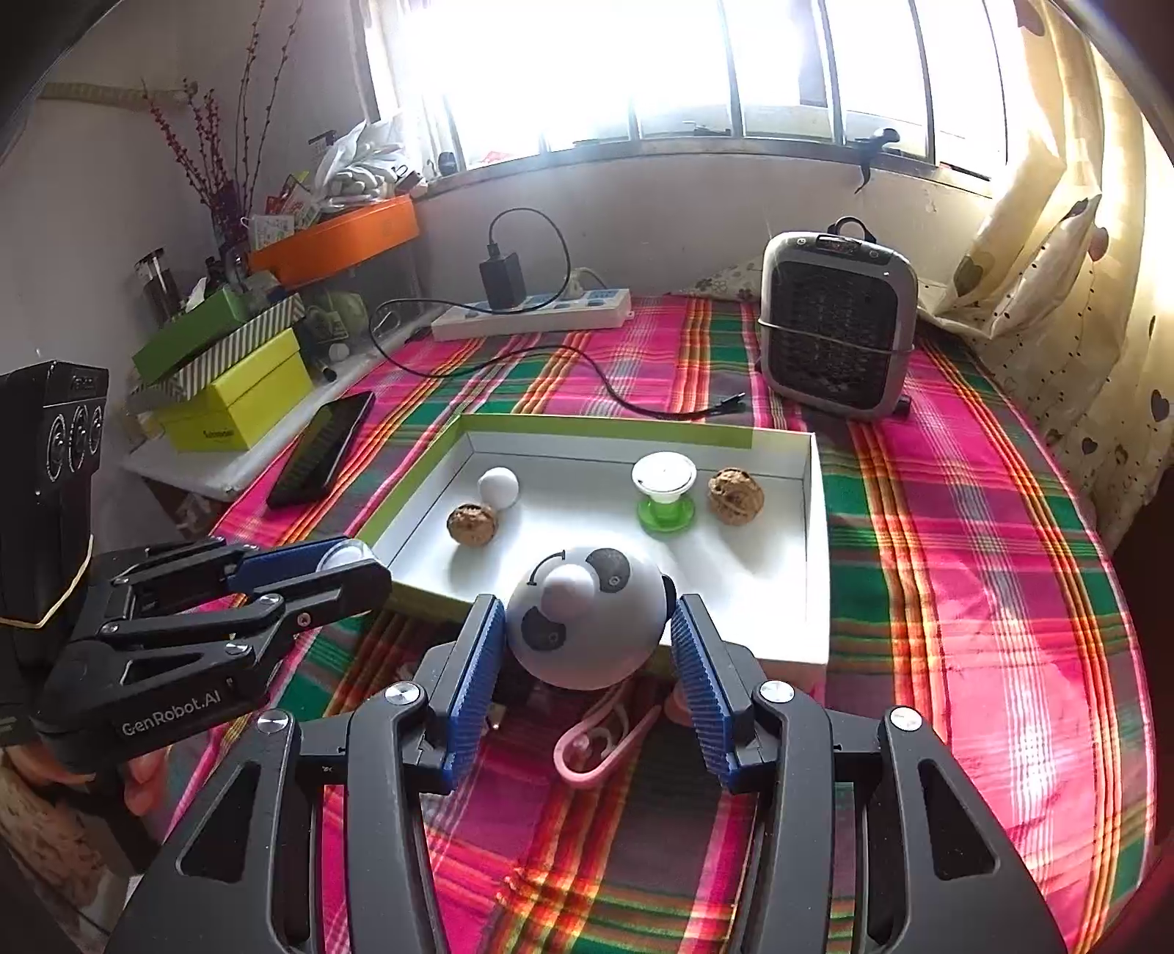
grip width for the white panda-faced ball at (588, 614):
39 mm
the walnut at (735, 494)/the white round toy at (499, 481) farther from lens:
The white round toy
